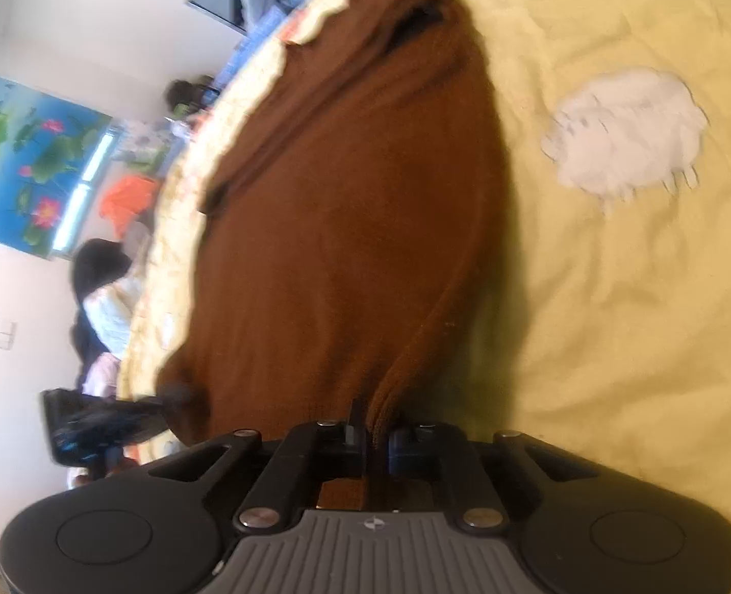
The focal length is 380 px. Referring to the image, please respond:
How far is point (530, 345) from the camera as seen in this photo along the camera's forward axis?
12.2 cm

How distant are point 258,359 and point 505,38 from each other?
246 mm

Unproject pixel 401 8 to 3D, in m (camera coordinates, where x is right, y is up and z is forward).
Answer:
(0.026, 0.222, 0.230)

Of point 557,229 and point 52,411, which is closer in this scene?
point 557,229

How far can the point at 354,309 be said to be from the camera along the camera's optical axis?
0.169 m

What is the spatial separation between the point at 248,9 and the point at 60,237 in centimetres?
175.5

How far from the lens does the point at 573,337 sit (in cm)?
11.0

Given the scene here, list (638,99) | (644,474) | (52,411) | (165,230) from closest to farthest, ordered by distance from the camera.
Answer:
(644,474), (638,99), (52,411), (165,230)

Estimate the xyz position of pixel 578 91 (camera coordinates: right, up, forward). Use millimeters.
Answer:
(91, 91, 129)

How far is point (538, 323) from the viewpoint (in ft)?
0.398

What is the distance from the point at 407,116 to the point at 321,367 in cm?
15.1

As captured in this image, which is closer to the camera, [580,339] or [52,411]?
[580,339]

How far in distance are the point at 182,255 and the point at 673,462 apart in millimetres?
644

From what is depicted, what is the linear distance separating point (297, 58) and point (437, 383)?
0.471 meters

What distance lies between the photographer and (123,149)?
2.158 meters

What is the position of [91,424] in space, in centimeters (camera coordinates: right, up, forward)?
(-24.3, -10.8, 25.7)

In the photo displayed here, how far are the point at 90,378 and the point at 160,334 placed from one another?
69.0cm

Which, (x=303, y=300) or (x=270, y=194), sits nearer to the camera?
(x=303, y=300)

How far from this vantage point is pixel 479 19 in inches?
7.55

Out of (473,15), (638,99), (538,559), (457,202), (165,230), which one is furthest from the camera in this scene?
(165,230)

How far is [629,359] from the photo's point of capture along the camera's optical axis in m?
0.093

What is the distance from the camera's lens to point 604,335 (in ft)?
0.334

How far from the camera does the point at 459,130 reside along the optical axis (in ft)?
0.566
